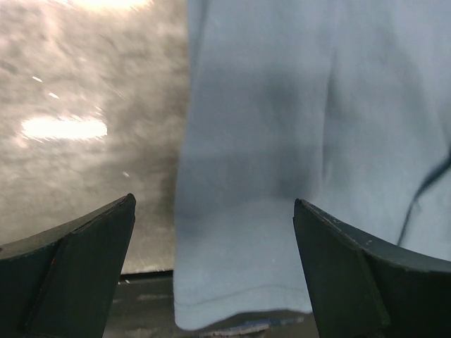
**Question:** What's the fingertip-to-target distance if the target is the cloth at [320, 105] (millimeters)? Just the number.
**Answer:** 100

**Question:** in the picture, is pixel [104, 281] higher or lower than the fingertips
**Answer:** lower

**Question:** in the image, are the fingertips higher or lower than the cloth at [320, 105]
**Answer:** lower

